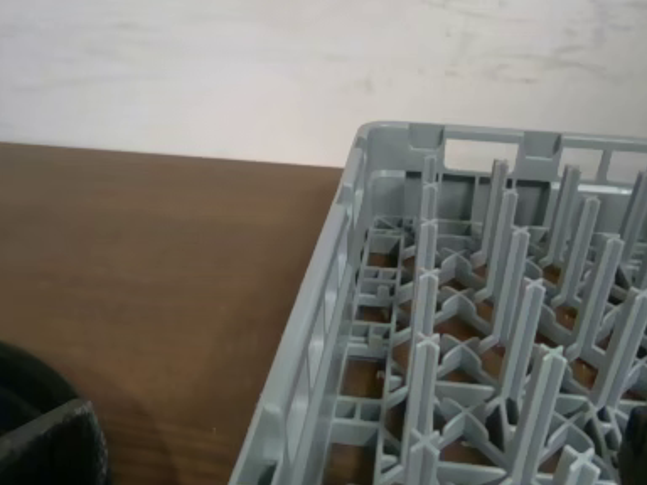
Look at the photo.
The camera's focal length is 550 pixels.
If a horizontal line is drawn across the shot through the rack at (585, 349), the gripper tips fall below it.
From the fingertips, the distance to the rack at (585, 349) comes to 30.2 cm.
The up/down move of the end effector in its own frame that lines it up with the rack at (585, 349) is 14.6 cm down.
